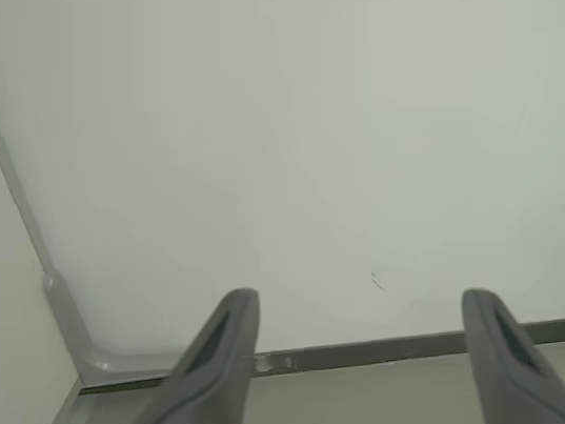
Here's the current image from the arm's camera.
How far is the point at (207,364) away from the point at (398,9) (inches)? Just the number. 26.5
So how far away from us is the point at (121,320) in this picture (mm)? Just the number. 891
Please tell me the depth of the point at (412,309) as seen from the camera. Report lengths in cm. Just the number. 85.3
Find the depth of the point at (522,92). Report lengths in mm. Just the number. 695
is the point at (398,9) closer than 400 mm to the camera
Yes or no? no
